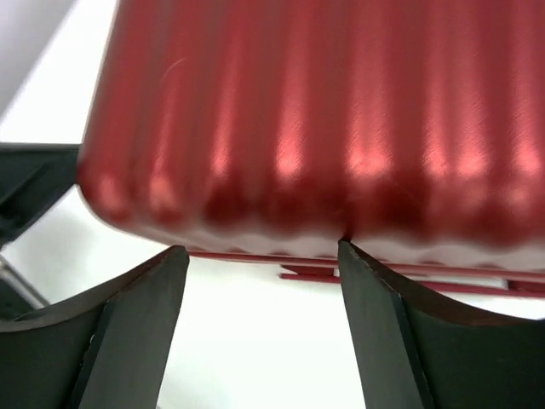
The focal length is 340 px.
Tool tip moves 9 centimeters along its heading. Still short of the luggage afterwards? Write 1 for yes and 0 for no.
0
